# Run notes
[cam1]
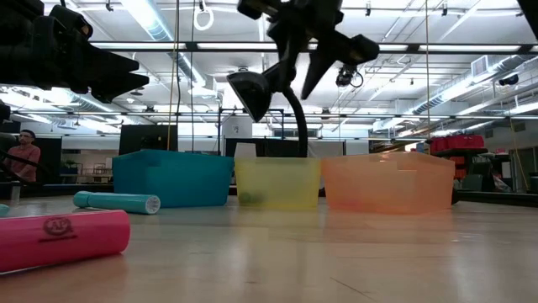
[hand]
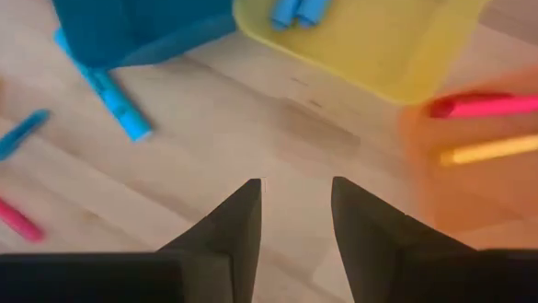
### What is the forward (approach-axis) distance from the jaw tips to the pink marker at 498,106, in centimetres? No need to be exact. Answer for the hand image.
About 11 cm.

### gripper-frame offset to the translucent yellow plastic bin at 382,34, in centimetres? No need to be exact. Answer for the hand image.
Shift 7 cm right, 5 cm up and 14 cm forward.

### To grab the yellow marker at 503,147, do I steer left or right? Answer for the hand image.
Right.

